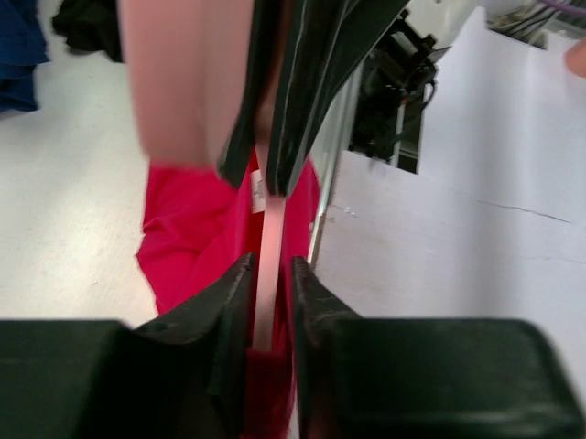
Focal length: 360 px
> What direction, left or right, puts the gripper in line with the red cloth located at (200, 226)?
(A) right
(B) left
(B) left
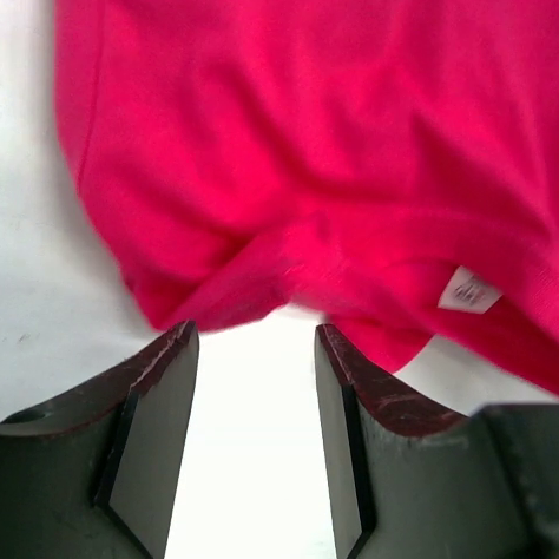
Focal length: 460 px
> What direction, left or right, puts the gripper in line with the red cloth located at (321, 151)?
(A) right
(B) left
(A) right
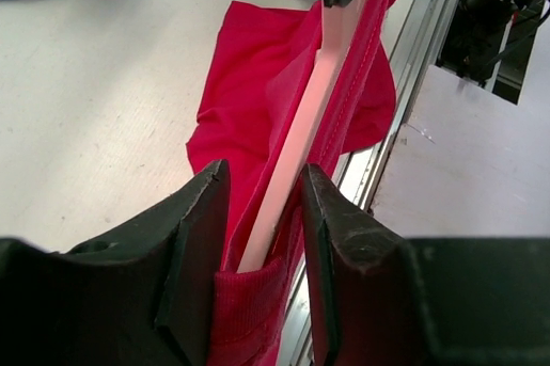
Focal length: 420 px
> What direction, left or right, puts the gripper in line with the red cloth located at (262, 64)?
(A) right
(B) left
(B) left
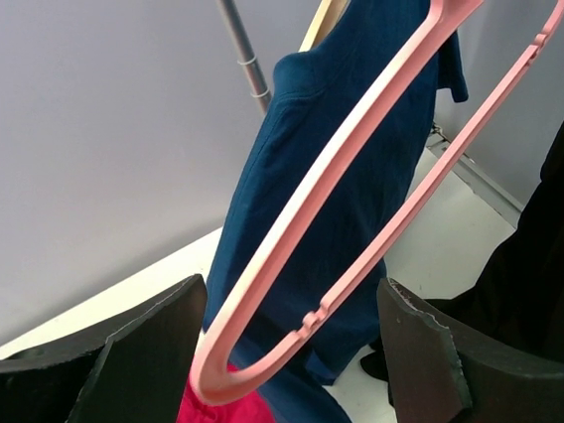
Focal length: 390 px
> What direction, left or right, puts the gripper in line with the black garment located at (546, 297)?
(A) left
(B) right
(B) right
